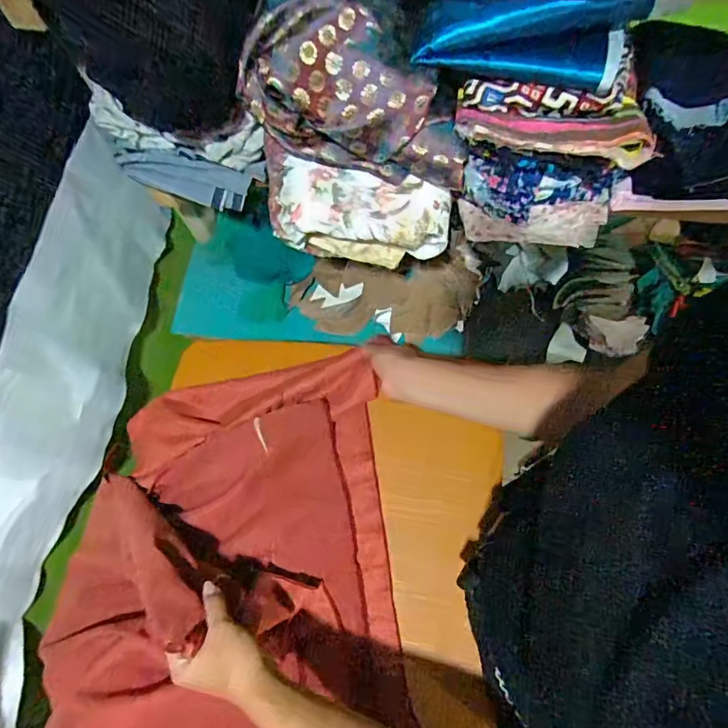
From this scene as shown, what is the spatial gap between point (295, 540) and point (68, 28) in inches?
22.64

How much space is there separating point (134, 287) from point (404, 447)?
1.816ft

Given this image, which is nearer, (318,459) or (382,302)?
(318,459)

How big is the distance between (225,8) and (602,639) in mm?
694

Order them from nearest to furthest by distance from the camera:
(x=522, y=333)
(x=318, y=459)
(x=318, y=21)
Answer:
(x=318, y=21), (x=318, y=459), (x=522, y=333)

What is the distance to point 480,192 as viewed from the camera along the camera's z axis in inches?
20.91

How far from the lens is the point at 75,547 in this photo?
639mm

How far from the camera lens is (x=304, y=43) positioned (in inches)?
16.43

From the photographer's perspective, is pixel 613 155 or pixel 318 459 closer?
pixel 613 155

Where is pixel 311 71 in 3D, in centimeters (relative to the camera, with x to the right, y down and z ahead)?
(-4.5, -25.7, 42.8)

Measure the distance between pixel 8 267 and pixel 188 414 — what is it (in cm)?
26.0

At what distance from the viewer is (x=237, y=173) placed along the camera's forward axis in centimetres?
59.6

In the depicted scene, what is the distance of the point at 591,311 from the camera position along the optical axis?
751 millimetres

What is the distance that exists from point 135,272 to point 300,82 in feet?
1.722

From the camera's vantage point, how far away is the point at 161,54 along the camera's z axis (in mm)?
481

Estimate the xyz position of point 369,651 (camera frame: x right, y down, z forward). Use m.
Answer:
(0.008, 0.345, 0.524)

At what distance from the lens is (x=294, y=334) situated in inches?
32.68

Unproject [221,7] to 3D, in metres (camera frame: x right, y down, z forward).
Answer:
(-0.127, -0.319, 0.444)

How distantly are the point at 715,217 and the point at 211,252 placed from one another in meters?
0.779

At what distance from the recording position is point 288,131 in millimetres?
472

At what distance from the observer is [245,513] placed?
0.562m

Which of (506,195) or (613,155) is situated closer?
(613,155)

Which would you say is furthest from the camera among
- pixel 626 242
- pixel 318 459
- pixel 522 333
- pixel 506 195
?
pixel 626 242
